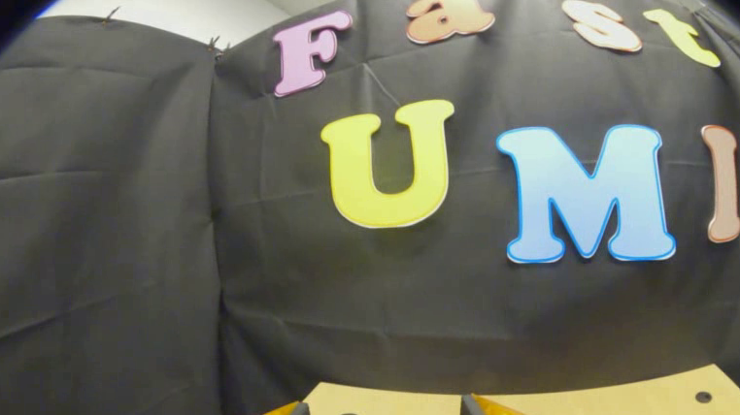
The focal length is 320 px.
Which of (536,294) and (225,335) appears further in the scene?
(225,335)

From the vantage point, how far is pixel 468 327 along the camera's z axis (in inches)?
25.83

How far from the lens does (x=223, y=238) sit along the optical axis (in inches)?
42.87

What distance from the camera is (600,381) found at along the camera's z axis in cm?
50.3

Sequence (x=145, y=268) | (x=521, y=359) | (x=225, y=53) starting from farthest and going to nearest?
1. (x=225, y=53)
2. (x=145, y=268)
3. (x=521, y=359)

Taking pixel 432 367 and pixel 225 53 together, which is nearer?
pixel 432 367

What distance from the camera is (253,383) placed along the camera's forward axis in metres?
0.931

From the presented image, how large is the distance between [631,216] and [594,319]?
29.2cm

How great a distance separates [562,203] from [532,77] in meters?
0.403

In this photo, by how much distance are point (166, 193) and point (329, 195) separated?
2.177ft

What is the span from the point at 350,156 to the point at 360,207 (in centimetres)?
17.8

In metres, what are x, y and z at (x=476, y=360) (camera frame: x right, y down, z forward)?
(0.258, 0.408, 0.628)

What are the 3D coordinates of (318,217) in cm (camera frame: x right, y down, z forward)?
(-15.2, 3.1, 90.2)

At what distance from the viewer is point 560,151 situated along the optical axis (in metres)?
0.629

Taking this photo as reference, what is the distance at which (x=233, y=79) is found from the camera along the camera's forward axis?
1.220 m

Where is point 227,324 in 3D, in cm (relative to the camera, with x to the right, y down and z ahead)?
(-54.7, 47.5, 100.5)

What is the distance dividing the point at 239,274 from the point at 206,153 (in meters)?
0.648

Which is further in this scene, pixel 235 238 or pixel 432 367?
pixel 235 238

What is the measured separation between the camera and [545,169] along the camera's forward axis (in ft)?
2.095

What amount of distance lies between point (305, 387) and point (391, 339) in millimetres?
386

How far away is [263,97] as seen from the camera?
1116 mm

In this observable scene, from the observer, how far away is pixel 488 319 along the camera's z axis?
0.640m

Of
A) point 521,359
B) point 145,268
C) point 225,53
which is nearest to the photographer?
point 521,359
